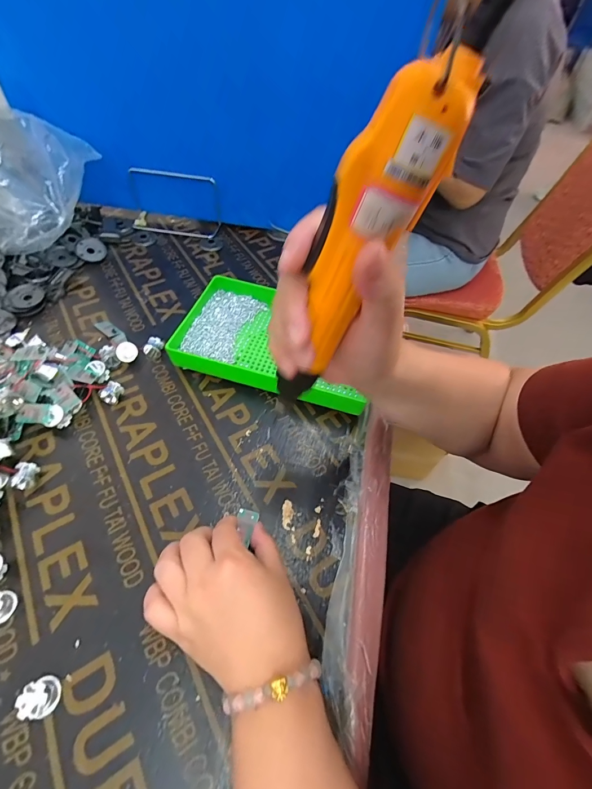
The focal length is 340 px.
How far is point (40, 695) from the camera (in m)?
0.236
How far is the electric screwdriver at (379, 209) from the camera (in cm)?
18.9
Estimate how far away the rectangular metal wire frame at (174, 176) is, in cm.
58.9
